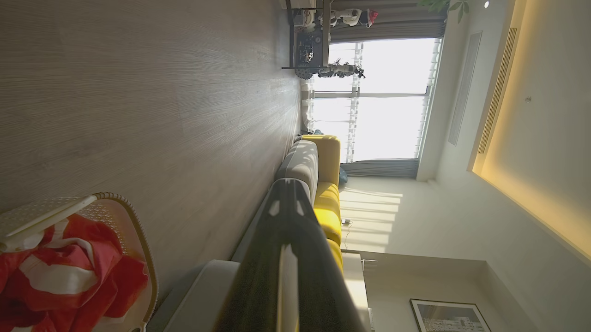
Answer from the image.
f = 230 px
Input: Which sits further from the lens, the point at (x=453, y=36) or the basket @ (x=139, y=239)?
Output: the point at (x=453, y=36)
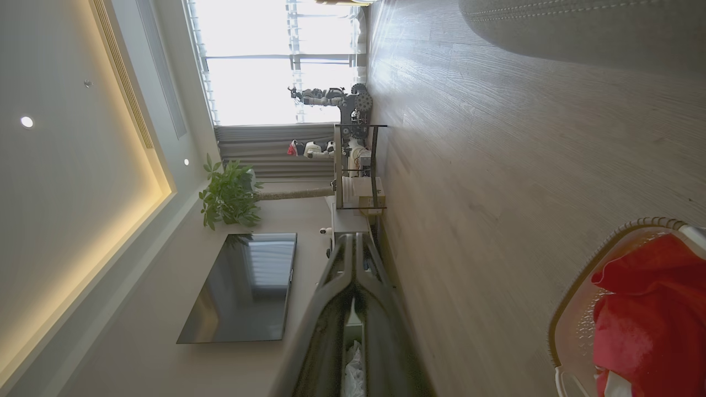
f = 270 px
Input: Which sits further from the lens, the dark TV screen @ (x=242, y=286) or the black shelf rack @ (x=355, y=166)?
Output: the black shelf rack
